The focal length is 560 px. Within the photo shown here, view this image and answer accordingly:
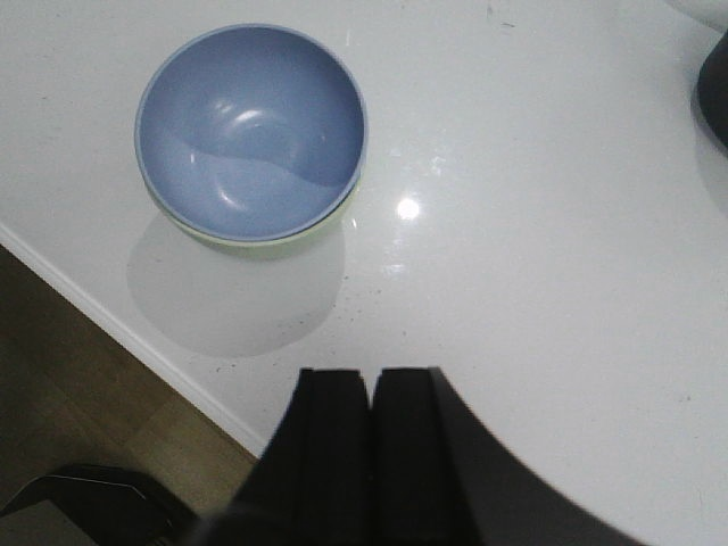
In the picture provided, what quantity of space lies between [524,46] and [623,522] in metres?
0.367

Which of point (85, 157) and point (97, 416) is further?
point (97, 416)

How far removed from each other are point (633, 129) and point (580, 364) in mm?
206

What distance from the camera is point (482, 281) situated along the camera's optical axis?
0.376 m

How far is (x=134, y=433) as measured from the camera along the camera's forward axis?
1013 millimetres

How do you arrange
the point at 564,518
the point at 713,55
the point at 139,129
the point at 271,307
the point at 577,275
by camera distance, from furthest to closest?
the point at 713,55 > the point at 577,275 > the point at 271,307 > the point at 139,129 > the point at 564,518

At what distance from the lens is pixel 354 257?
0.378m

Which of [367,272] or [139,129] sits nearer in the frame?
[139,129]

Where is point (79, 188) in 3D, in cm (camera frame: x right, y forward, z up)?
(-19.4, 39.0, 4.9)

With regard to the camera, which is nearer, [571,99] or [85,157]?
[85,157]

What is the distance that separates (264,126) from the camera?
380 millimetres

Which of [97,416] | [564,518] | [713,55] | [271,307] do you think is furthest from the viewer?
[97,416]

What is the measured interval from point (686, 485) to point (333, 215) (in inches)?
10.10

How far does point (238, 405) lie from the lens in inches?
13.02

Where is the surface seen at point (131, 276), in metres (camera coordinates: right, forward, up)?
(-0.147, 0.363, -0.011)

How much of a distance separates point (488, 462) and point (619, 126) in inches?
16.85

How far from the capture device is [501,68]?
46.6cm

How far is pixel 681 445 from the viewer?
1.103ft

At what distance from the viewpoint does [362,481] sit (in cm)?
8.2

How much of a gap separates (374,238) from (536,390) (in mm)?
143

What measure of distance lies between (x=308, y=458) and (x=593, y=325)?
32.3cm

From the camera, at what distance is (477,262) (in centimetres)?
38.3

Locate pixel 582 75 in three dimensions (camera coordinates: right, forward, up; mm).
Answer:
(185, 468, 153)
